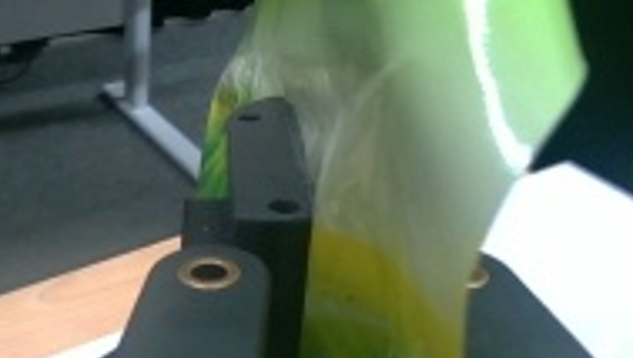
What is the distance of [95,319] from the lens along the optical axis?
15.19 inches

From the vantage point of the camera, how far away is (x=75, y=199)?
1.568 meters

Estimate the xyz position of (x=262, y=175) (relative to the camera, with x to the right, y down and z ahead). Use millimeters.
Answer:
(-7, 0, 95)

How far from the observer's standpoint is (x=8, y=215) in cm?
147.5

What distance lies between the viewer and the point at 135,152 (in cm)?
176.5

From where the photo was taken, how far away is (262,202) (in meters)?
0.089

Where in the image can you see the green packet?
(406, 95)

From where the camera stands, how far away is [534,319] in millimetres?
72

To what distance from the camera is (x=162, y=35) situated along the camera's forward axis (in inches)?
94.65

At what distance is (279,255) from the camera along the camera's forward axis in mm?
87

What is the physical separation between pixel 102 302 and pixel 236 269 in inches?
13.65

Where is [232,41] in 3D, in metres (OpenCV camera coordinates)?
(-0.289, -0.463, 2.442)

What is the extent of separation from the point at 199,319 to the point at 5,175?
1.677 m
